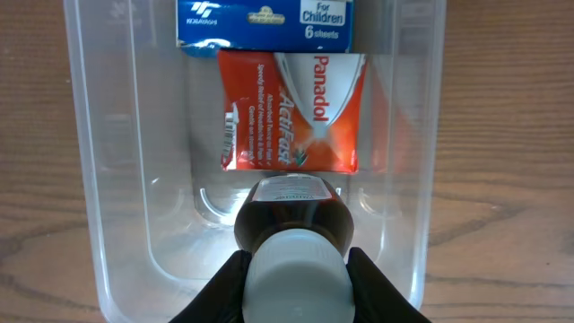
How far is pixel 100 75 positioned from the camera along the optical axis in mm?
196

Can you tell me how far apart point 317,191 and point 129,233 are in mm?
163

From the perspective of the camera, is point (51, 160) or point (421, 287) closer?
point (51, 160)

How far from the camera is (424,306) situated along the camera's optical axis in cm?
22.7

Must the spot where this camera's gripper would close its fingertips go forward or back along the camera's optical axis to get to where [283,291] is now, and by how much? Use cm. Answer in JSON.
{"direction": "back", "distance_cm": 2.2}

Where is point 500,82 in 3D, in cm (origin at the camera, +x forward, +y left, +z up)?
(20.3, -14.8, 5.6)

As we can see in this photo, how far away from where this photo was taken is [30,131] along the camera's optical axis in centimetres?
20.0

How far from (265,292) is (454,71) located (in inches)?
7.89

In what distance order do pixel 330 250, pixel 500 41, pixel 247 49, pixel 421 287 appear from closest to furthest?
pixel 330 250 < pixel 247 49 < pixel 500 41 < pixel 421 287

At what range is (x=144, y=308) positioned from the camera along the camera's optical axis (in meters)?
0.221

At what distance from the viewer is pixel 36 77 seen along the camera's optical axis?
0.641 feet

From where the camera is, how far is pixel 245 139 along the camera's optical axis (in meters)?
0.163

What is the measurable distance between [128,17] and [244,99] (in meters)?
0.107

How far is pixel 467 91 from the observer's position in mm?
204

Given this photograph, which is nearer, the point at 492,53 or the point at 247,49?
the point at 247,49

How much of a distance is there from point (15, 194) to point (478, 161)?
13.19 inches

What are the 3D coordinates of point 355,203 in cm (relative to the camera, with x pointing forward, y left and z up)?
(21.4, -4.8, -3.0)

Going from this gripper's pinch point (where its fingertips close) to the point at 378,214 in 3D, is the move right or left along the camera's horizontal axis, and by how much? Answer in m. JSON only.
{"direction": "right", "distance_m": 0.066}

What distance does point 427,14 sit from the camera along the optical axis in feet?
0.641

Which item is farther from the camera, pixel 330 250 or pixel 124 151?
pixel 124 151

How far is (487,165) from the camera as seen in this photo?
0.212 metres

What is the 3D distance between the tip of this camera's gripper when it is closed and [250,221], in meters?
0.023

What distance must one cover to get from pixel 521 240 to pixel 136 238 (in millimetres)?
291

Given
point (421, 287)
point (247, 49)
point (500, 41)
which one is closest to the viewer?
point (247, 49)

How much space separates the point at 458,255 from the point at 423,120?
108 mm

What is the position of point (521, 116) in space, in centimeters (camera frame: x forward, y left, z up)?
(20.7, -16.7, 3.3)

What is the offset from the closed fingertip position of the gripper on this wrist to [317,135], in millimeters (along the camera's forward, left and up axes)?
(68, -16, 49)
